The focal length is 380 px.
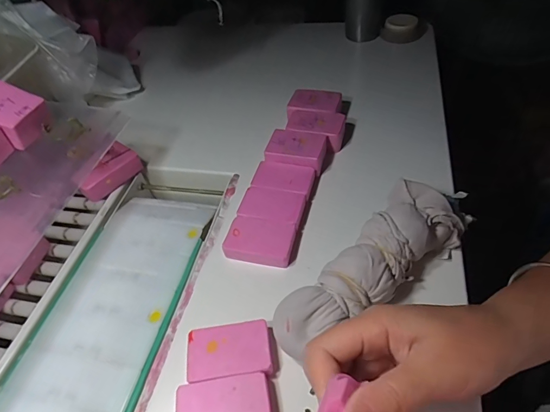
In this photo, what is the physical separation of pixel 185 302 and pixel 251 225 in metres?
0.10

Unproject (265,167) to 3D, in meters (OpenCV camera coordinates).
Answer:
(-0.011, -0.046, 0.455)

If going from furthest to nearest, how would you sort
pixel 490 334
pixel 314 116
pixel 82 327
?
pixel 314 116 > pixel 82 327 > pixel 490 334

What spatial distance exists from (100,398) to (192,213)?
204 millimetres

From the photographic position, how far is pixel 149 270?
0.39 meters

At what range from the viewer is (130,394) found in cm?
30.9

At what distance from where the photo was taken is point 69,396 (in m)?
0.31

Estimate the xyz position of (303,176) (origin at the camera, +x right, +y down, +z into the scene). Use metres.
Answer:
(0.033, -0.033, 0.438)

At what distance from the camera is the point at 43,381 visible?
319mm

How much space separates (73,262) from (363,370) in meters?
0.32

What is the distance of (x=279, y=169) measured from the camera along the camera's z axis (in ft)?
1.48

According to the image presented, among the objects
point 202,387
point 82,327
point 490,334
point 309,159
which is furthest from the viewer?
point 309,159

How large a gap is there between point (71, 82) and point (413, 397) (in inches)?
21.92

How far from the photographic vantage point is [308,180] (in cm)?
43.4

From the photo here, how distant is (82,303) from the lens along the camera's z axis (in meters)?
0.37

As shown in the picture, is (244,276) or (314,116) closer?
(244,276)

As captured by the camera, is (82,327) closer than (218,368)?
No

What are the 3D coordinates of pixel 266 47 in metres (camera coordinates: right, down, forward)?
(-0.021, -0.368, 0.883)

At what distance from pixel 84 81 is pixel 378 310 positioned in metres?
0.52

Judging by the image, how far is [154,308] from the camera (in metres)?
0.35

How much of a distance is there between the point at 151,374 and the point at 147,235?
0.490 feet

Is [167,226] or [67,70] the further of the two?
[67,70]

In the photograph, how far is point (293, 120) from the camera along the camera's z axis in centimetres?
49.3
